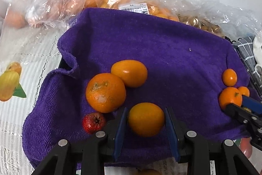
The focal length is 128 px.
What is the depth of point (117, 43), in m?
0.190
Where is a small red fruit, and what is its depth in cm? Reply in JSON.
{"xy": [93, 121], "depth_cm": 10.3}
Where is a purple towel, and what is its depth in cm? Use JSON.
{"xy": [158, 49], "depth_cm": 20.7}
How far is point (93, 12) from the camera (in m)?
0.172
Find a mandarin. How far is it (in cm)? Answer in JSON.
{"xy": [105, 92], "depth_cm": 11.2}
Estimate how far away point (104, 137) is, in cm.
7.1
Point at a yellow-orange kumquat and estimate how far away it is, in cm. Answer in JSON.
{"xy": [146, 119], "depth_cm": 10.4}
